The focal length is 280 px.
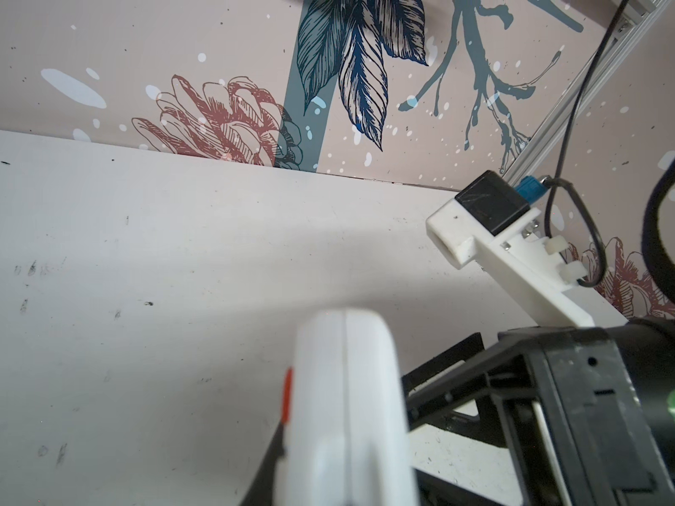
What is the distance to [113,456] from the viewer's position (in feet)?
0.59

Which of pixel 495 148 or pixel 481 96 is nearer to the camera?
pixel 481 96

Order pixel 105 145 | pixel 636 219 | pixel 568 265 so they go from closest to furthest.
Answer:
pixel 568 265 → pixel 105 145 → pixel 636 219

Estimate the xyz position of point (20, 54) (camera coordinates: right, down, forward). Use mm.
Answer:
(-377, -221, 323)

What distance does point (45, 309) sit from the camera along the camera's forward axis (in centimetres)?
22.1

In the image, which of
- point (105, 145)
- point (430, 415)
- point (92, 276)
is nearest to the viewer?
point (430, 415)

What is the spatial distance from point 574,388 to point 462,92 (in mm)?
634

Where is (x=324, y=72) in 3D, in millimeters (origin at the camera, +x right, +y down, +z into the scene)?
(-23, -281, 467)

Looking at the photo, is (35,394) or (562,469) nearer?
(562,469)

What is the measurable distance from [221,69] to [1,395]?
1.357ft

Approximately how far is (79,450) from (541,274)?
286mm

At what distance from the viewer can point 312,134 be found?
52.7 cm

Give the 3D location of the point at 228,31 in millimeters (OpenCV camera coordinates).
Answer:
(-151, -288, 386)

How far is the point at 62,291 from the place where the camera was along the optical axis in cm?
23.4

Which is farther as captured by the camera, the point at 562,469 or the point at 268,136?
the point at 268,136

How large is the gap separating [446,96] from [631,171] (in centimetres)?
40.4

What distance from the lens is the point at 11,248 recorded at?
24.3 cm

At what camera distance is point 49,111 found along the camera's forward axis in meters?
0.36

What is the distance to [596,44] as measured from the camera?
1.997ft

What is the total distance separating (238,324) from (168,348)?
5.9cm

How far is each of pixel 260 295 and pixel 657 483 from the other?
10.95 inches

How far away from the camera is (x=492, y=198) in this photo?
6.19 inches

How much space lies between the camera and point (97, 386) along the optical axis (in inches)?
7.88
